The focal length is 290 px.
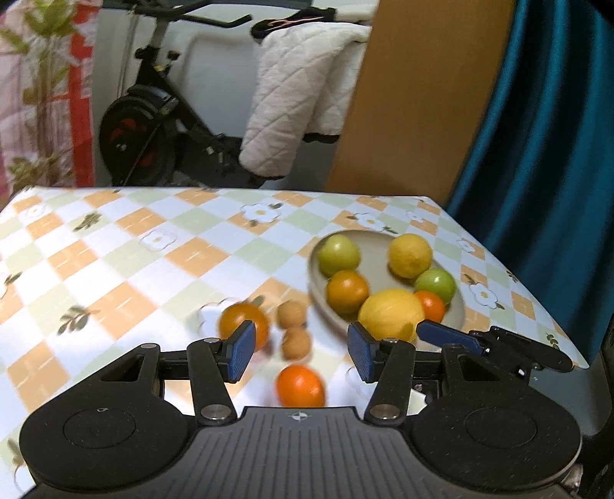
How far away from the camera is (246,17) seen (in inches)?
33.10

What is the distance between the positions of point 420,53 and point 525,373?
24.88 inches

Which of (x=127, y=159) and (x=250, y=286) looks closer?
(x=250, y=286)

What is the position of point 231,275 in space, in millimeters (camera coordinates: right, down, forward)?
(-74, 16, 302)

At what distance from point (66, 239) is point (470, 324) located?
529 millimetres

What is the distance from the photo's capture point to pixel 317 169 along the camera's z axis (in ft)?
3.947

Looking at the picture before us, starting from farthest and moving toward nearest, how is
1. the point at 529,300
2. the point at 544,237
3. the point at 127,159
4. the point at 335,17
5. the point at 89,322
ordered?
the point at 127,159 > the point at 335,17 > the point at 544,237 > the point at 529,300 > the point at 89,322

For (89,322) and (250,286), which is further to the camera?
(250,286)

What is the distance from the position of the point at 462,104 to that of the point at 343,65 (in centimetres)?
35.5

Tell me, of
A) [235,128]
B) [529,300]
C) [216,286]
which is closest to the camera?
[216,286]

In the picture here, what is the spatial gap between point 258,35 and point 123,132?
0.698 m

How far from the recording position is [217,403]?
0.209 ft

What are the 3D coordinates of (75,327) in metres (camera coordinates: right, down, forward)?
(-0.206, 0.061, 0.199)

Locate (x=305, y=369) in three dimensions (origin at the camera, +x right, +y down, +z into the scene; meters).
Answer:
(0.004, 0.080, 0.200)

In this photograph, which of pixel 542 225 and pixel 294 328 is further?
pixel 542 225

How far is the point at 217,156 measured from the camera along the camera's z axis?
1009 millimetres

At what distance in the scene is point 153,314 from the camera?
23.8 centimetres

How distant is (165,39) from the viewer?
3.135 ft

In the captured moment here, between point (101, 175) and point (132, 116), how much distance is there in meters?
0.408

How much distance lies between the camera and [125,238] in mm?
307

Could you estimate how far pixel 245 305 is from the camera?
0.224 metres

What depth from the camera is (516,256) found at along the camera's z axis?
1.732 feet

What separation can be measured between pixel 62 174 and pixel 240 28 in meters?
0.931
